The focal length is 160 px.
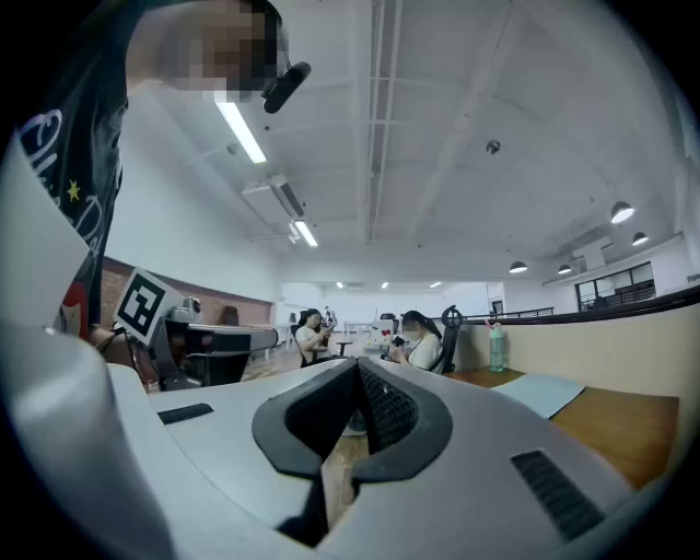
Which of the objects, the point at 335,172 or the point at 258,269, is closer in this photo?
the point at 335,172

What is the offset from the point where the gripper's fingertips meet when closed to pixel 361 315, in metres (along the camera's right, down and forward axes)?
(0.147, 1.021, 4.527)

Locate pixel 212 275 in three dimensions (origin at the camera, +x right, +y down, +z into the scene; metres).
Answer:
(-2.746, -0.055, 2.568)

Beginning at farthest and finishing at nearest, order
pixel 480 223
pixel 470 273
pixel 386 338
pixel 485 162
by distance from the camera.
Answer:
pixel 470 273 > pixel 480 223 > pixel 485 162 > pixel 386 338

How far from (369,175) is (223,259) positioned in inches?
127.86

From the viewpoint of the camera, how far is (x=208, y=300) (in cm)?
246.0

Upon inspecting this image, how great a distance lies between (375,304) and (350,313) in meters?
0.762

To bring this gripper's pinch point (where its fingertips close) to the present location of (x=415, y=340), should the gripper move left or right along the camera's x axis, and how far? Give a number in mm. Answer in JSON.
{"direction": "right", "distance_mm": 479}

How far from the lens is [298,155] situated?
7.031ft

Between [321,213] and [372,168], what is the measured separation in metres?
1.623

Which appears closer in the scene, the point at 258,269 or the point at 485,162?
the point at 485,162

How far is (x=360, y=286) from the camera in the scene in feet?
15.477

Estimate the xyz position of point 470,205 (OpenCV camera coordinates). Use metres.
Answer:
(2.509, -1.604, 3.033)

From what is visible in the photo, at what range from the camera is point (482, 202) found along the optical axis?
9.457 feet

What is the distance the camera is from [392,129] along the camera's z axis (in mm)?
1853

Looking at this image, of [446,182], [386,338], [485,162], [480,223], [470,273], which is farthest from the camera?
[470,273]

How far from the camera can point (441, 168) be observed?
7.892ft

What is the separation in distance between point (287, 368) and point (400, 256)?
399.7 centimetres

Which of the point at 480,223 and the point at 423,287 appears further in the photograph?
the point at 423,287

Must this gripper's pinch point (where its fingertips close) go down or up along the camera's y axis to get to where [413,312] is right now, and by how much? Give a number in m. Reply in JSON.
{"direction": "down", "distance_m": 0.232}

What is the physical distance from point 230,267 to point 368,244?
11.934 ft

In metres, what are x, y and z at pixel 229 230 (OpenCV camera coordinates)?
(-2.729, -1.024, 2.951)

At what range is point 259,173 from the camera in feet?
7.253

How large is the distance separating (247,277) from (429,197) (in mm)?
4478

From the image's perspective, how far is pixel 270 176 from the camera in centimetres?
242.8

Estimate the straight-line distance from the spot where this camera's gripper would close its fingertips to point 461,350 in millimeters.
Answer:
1516

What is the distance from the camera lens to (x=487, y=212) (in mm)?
3108
